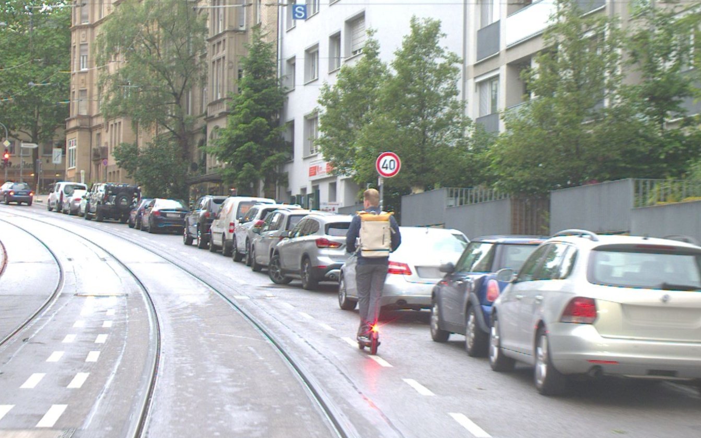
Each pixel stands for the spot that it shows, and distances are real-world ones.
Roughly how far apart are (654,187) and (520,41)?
66.1ft

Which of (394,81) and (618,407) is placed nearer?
(618,407)

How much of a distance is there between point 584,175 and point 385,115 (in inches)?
566

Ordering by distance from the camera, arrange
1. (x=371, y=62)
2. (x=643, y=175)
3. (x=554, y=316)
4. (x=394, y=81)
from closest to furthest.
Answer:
(x=554, y=316), (x=643, y=175), (x=394, y=81), (x=371, y=62)

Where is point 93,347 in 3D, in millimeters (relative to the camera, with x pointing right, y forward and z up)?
(-2980, 20731, -1485)

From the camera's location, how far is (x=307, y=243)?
38864 millimetres

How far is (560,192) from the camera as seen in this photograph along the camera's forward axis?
37241 mm

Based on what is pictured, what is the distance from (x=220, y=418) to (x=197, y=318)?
13.5m

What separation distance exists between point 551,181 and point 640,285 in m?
21.9

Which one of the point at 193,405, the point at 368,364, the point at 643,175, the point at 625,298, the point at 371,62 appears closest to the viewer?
the point at 193,405

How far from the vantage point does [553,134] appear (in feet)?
111

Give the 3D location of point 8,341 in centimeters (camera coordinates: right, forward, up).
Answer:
(-409, 2133, -146)

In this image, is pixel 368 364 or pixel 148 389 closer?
pixel 148 389

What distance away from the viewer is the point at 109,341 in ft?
72.2

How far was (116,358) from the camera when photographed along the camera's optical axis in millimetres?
19092

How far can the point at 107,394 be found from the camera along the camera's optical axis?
49.6 ft

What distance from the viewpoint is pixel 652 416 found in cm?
1508

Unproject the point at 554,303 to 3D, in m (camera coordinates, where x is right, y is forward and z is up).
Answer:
(1.85, 16.42, -0.76)

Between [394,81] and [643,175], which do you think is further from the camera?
[394,81]

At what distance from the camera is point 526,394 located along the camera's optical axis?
16.2 m

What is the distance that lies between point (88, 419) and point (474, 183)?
36825 millimetres

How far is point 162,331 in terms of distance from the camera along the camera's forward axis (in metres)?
23.9

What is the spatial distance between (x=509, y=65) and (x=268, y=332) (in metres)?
32.8
